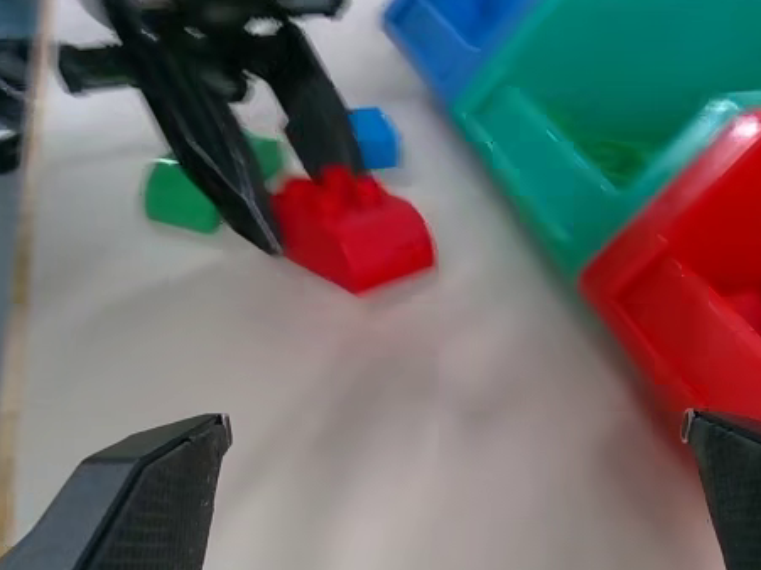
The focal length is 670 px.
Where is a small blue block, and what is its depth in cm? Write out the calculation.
Position in the image: (377, 135)
Opposite edges: (368, 109), (386, 167)
Span in pixels = √((386 - 368)² + (167 - 109)²) = 61 px
True span ≈ 2.8 cm
Distance from the camera = focal length · true span / span in pixels = 670 · 2.8 / 61 = 30.8 cm
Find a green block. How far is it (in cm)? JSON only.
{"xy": [174, 203], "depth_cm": 25.5}
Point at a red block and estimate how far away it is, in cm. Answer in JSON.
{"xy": [355, 233], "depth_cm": 22.8}
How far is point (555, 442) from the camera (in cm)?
19.8
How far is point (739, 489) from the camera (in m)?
0.089
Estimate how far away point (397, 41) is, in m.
0.343
